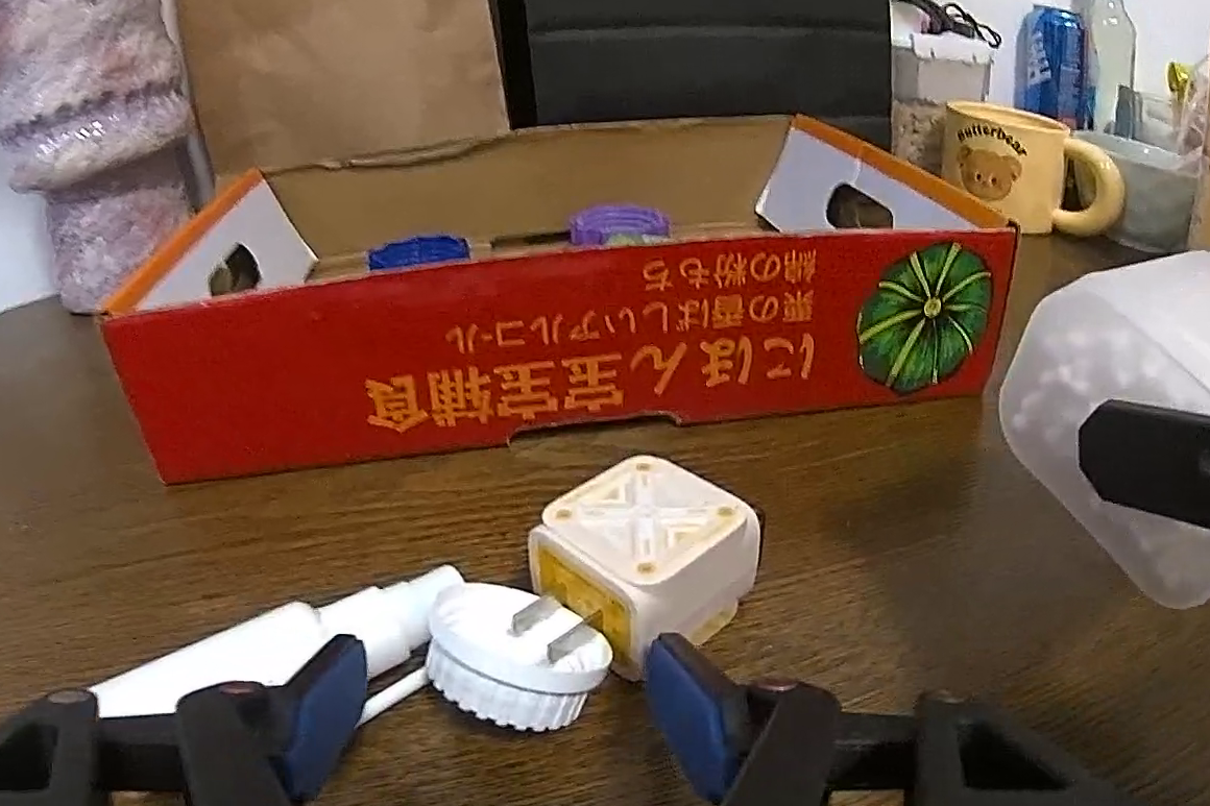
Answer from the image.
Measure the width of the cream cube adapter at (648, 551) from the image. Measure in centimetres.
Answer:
5.1 cm.
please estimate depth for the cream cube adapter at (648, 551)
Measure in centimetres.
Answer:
17.3 cm.
